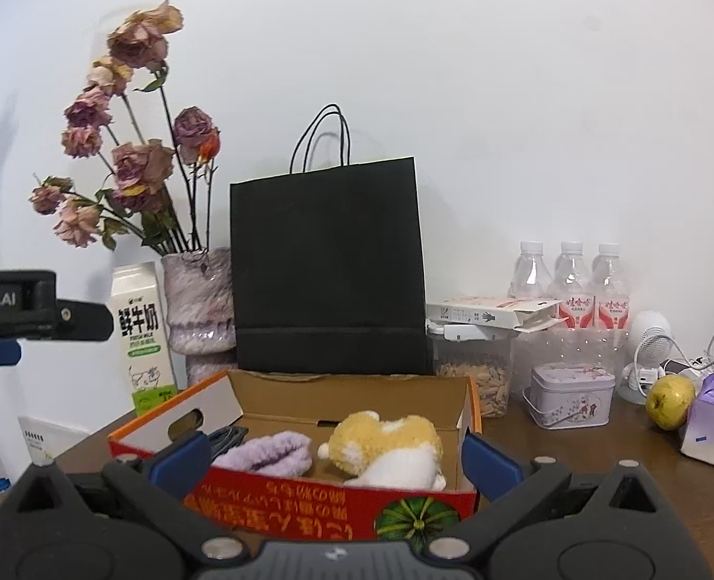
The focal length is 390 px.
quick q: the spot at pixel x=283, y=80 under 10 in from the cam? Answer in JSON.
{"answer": false}
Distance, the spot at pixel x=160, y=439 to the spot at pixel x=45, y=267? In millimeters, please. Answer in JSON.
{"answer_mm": 716}
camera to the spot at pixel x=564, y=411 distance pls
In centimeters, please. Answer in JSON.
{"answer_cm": 40.1}
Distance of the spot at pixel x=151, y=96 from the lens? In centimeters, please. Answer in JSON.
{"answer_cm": 62.1}
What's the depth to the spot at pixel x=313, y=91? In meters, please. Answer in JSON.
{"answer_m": 0.563}
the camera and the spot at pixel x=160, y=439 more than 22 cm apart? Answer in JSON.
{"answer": true}
